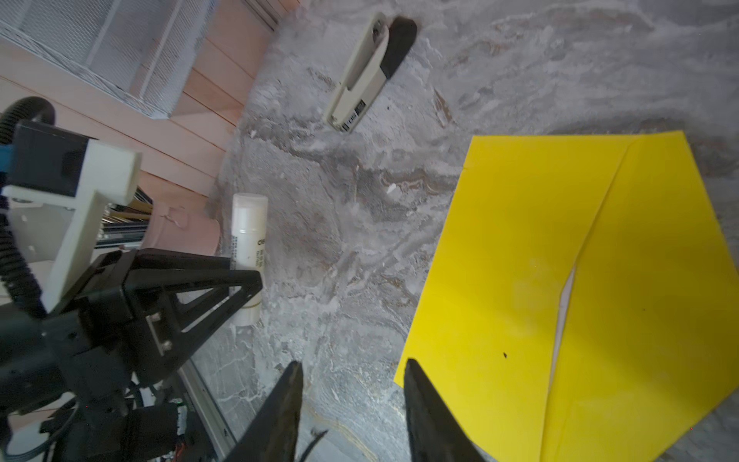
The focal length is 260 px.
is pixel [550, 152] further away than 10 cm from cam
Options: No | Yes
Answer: Yes
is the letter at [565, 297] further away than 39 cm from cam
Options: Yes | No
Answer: No
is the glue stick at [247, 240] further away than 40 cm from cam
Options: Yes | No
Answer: No
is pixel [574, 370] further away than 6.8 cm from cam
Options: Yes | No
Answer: Yes
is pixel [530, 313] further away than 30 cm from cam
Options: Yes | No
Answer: No
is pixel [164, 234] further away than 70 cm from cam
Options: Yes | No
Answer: No
